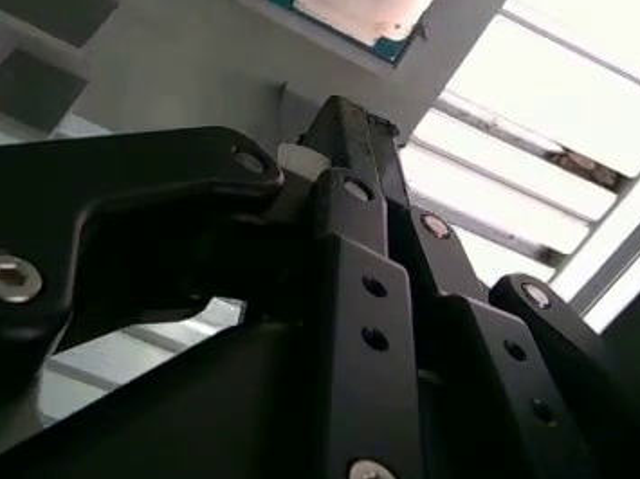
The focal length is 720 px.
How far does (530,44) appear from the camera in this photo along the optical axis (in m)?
0.236

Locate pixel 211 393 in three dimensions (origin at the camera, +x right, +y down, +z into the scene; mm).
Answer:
(-11, 16, 76)

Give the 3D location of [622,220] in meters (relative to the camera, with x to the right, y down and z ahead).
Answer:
(0.116, -0.008, 0.277)

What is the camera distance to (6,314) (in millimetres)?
67

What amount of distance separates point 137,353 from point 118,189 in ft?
0.830

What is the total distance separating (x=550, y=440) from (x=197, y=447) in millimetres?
39

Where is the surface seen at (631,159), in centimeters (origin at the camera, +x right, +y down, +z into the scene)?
(11.3, -2.9, 26.0)

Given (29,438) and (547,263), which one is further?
(547,263)

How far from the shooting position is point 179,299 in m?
0.109

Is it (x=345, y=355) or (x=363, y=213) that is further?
(x=363, y=213)

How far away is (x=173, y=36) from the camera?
0.232m

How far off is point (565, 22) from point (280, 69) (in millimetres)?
95

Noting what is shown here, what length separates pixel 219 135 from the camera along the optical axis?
0.115 m

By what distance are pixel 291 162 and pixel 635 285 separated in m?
0.211

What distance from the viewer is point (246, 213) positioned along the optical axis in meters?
0.111

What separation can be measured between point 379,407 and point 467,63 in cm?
18.8

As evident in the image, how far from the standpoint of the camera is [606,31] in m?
0.233

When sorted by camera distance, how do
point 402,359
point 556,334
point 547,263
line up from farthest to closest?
point 547,263
point 556,334
point 402,359

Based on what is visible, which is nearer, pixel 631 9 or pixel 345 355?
pixel 345 355

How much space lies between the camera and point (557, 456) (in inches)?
3.12

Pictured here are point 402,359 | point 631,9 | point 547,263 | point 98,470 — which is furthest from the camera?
point 547,263

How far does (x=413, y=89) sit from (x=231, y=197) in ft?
0.487

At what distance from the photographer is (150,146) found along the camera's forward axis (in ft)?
0.339
